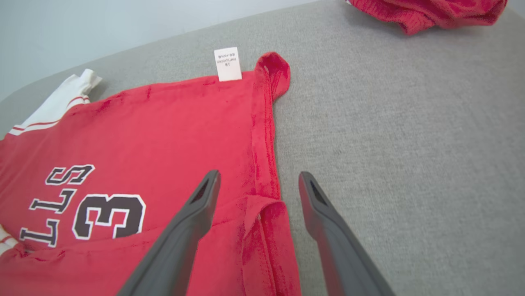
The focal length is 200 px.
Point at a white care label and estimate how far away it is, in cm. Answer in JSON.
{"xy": [227, 54], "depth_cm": 22.2}
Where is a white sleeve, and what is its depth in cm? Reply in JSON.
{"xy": [68, 95], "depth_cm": 28.0}
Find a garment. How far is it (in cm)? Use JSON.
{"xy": [117, 163], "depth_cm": 21.1}
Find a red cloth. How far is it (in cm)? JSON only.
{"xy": [416, 13], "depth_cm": 20.3}
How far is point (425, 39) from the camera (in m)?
0.219
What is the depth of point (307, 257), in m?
0.137
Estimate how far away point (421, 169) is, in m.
0.151
